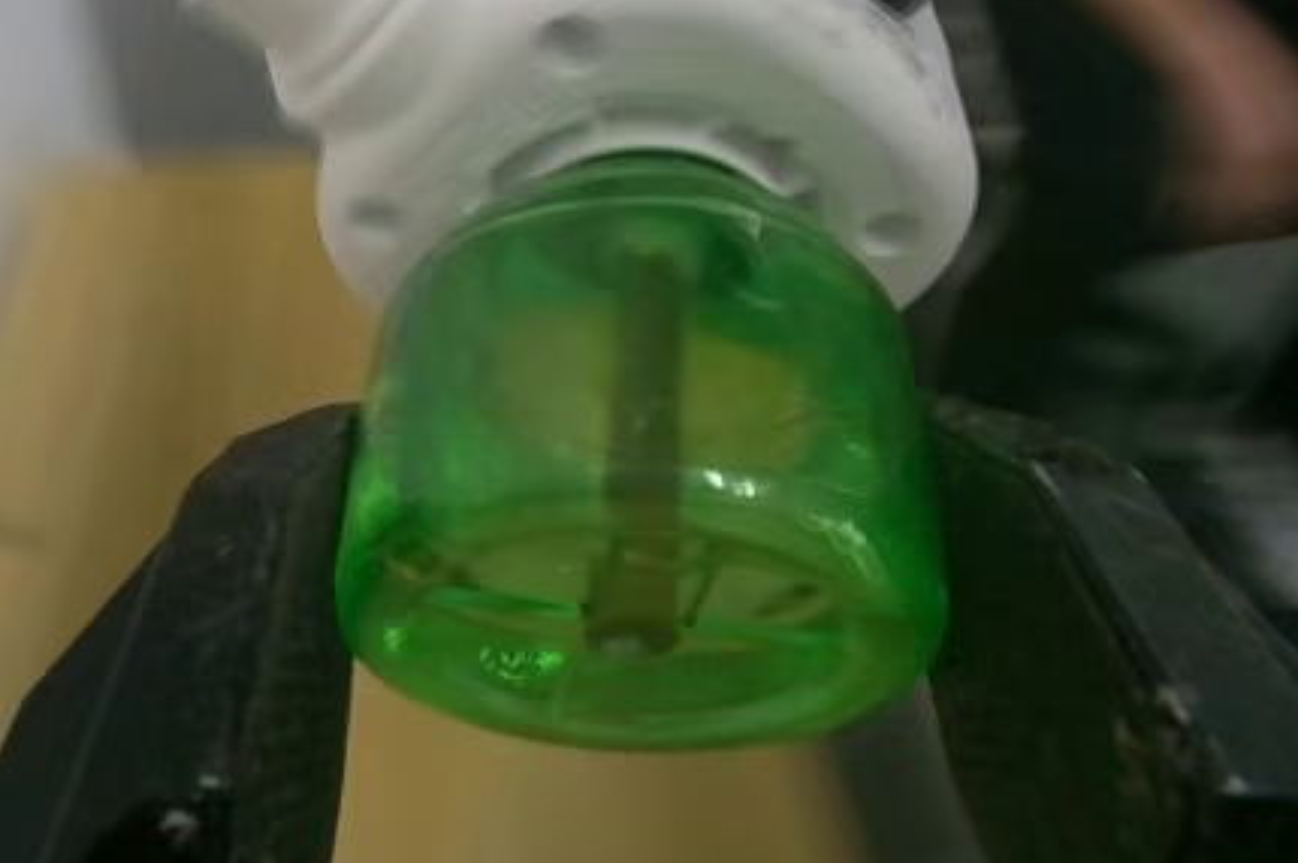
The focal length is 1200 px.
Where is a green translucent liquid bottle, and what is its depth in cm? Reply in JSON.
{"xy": [644, 526], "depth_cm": 7.5}
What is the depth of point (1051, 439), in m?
0.080
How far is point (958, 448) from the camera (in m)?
0.084
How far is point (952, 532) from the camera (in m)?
0.083
